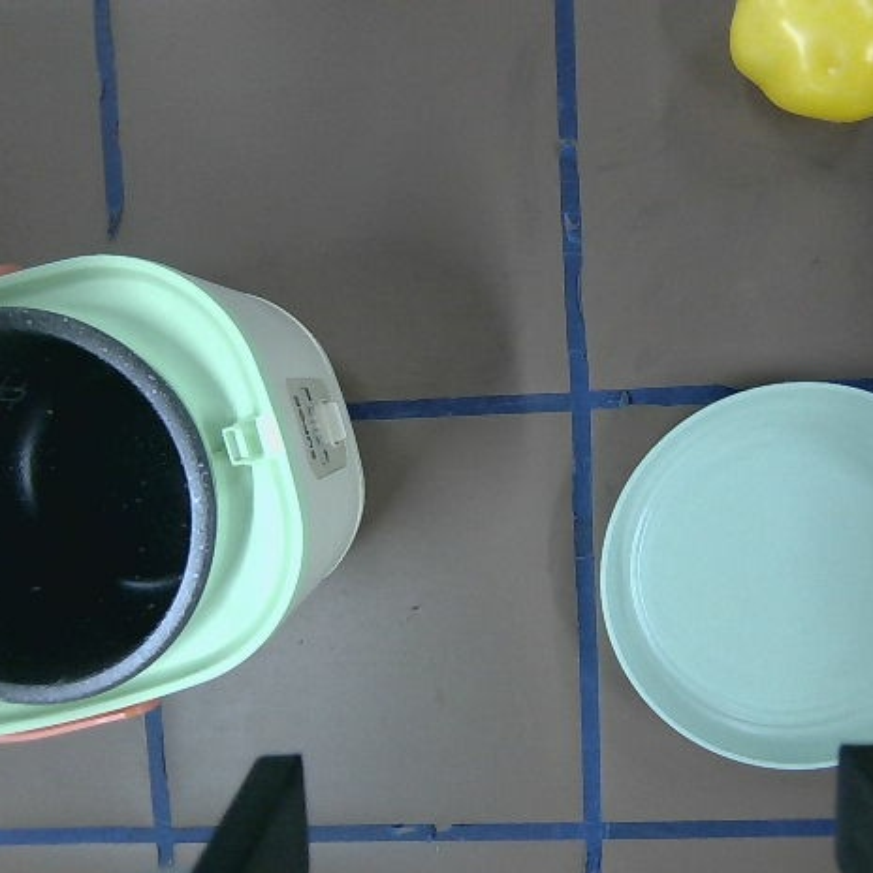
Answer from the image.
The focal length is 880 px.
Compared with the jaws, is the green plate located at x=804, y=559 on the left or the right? It's right for the green plate located at x=804, y=559.
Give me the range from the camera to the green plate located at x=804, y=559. 46.4 centimeters or so.
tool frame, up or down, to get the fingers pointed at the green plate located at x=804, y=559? It's down in the gripper's frame.
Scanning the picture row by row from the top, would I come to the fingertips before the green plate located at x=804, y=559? No.
